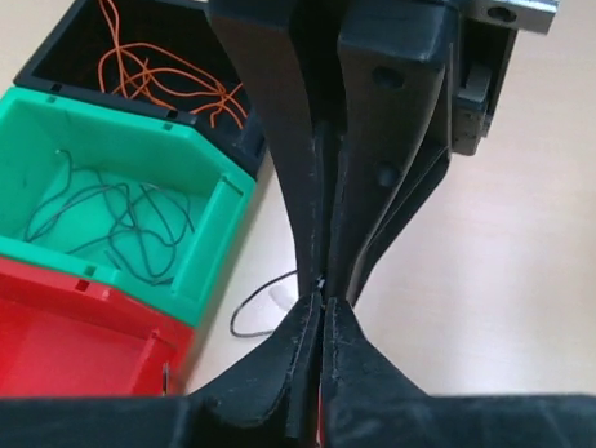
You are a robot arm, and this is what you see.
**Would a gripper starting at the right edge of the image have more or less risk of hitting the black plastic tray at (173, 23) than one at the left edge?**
less

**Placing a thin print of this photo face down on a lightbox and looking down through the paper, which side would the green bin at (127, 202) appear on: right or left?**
right

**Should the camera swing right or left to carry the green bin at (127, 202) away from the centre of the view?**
right

